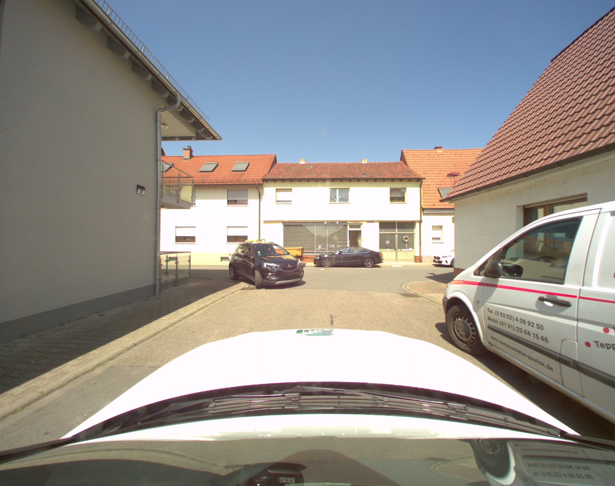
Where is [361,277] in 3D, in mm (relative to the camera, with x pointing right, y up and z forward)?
(2281, -1604, 10515)

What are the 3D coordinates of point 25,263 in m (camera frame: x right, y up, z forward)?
(-4.69, -0.35, 3.76)

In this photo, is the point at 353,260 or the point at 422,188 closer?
the point at 353,260

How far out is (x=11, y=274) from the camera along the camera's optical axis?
358 centimetres

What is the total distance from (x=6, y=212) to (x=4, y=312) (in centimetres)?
151

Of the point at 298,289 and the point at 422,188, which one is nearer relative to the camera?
the point at 298,289

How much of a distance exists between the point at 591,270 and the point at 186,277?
9.74m

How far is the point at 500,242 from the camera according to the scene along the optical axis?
8.93ft

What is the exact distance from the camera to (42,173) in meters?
3.98

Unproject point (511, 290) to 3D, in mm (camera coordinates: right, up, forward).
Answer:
(2100, -504, 2425)

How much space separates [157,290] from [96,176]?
3279mm

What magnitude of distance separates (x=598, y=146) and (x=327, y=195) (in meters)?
14.9

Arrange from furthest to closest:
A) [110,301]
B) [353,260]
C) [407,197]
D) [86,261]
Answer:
[407,197] > [353,260] > [110,301] > [86,261]

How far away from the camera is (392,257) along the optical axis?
18324mm

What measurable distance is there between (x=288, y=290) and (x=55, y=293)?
5223mm

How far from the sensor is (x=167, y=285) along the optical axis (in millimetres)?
7546

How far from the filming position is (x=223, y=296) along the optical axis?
6781mm

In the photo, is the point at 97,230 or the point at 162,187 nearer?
the point at 97,230

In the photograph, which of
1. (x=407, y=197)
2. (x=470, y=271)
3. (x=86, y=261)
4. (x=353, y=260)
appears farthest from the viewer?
(x=407, y=197)

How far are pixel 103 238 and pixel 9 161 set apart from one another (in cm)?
194

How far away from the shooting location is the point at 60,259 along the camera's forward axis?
4.27m

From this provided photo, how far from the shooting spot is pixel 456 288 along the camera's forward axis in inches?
136

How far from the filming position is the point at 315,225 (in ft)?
60.3
